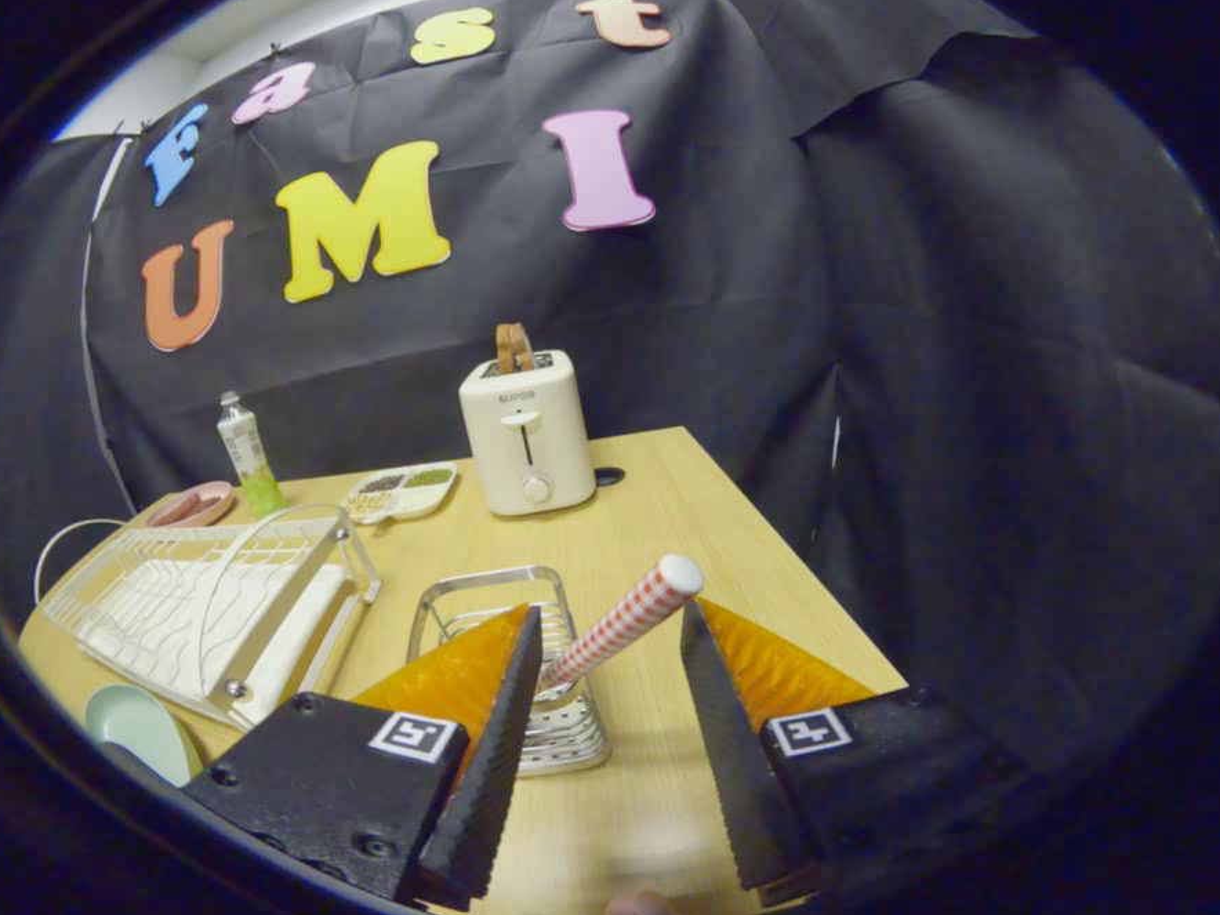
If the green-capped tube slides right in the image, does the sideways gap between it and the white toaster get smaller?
Yes.
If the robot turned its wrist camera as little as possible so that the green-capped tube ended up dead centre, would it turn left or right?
Left.
